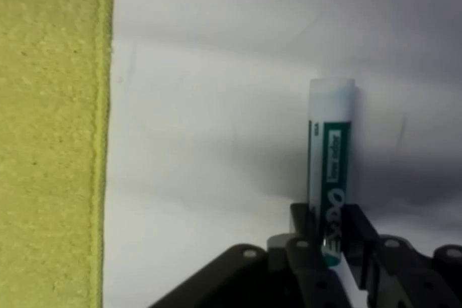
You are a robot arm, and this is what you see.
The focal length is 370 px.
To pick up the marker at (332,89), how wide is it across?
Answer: 1.6 cm.
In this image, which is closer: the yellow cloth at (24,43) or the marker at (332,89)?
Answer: The marker.
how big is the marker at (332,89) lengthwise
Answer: 6.7 cm.
